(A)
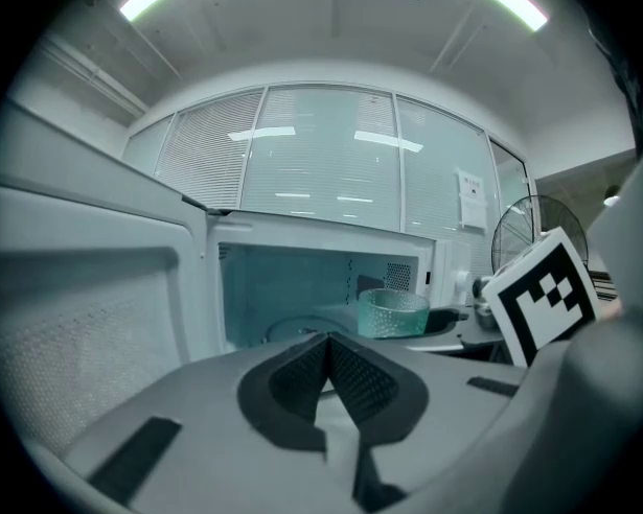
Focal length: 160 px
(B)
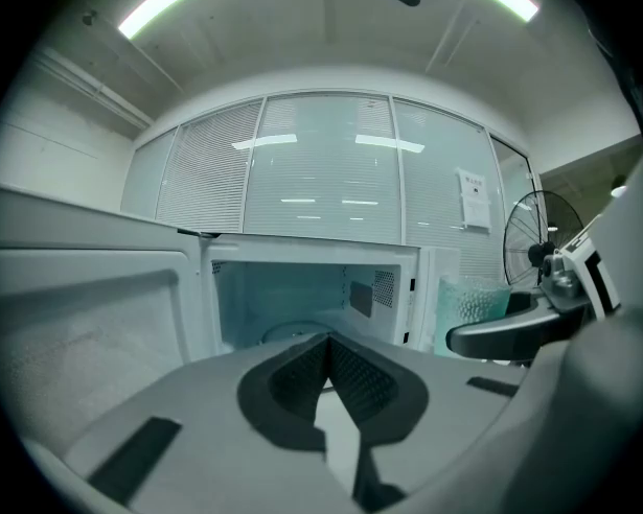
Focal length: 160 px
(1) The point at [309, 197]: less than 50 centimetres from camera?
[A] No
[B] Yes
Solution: A
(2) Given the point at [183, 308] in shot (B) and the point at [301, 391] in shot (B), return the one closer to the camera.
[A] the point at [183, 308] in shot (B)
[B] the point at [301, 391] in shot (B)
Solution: B
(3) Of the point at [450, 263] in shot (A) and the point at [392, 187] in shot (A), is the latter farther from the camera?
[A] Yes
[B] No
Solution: A
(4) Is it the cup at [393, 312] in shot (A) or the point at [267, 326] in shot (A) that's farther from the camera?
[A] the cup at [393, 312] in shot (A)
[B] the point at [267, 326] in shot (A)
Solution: B
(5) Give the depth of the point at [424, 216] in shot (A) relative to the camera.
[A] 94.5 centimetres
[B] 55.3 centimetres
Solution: A
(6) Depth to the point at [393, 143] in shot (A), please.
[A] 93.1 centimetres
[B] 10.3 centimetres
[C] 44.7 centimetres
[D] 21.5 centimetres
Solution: A
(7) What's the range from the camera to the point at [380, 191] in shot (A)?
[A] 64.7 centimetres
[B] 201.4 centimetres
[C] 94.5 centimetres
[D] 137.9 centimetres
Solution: C
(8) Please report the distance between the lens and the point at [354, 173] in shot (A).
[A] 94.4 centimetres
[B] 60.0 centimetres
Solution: A
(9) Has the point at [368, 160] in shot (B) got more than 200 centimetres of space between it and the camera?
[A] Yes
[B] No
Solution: B
